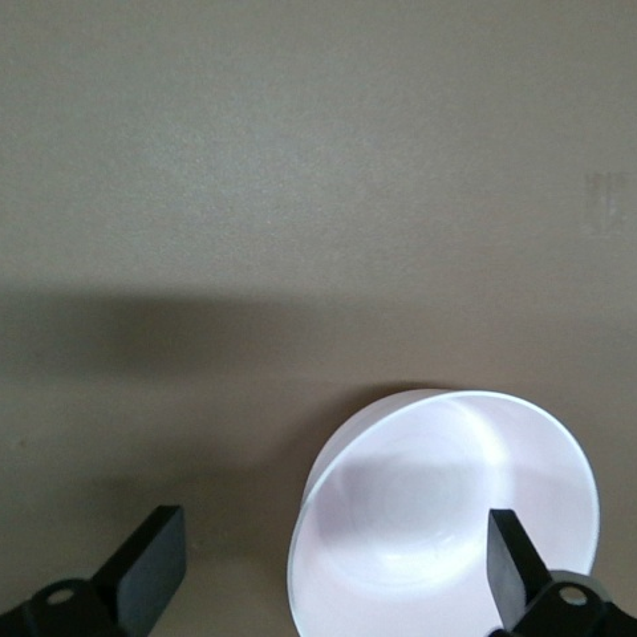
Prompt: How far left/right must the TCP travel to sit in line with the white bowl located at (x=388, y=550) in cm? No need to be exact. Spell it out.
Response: right two centimetres

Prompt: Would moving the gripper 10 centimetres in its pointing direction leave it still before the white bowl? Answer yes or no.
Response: no

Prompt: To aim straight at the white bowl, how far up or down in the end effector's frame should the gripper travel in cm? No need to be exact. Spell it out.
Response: down four centimetres

